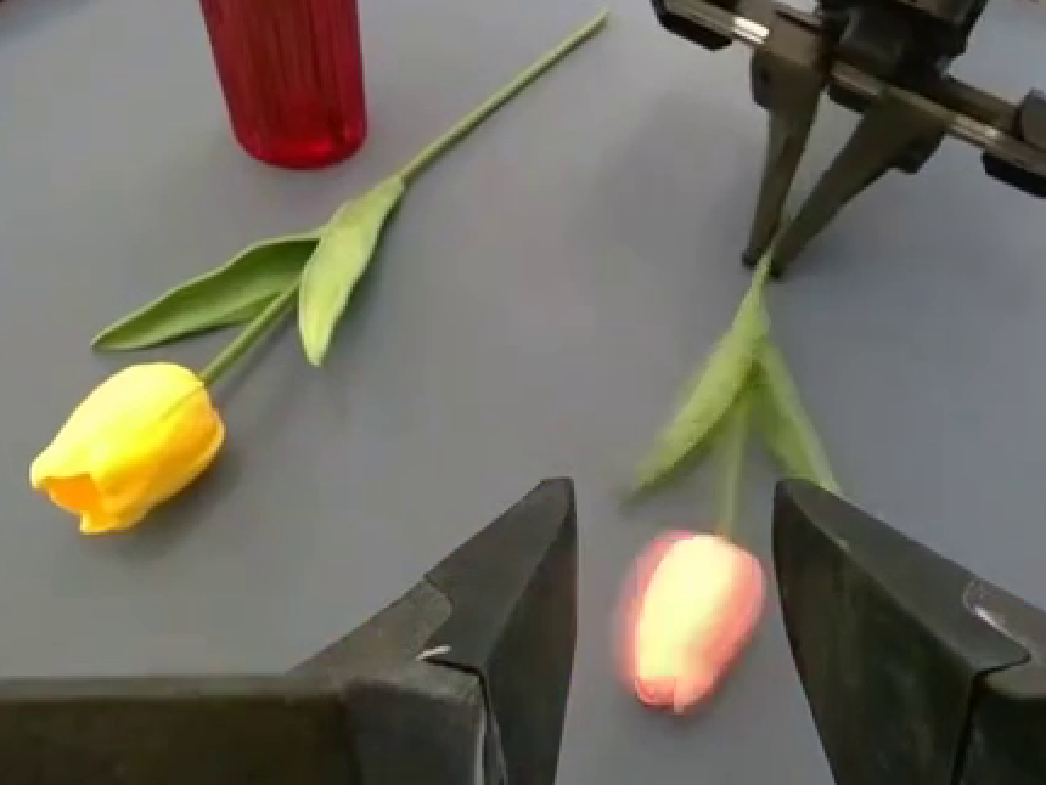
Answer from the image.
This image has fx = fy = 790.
Operator: If the pink tulip at x=696, y=582 were moved to the other side of the yellow tulip at x=139, y=438, which way would it travel in the picture, right or left?
Robot: Left.
Operator: To get the pink tulip at x=696, y=582 more centred, should the arm rotate the camera a bit left?
Robot: No.
Operator: Reading the picture as a north-up map, is the yellow tulip at x=139, y=438 further north than the pink tulip at x=696, y=582?
Robot: Yes.
